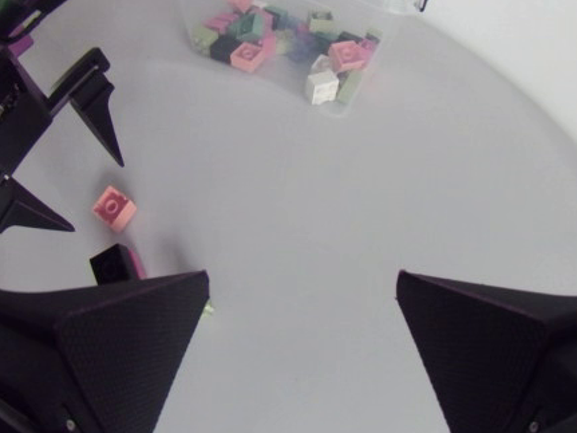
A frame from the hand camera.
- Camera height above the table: 26.4 centimeters
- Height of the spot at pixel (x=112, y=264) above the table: 4.5 centimeters
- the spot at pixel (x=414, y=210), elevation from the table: 0.0 centimeters
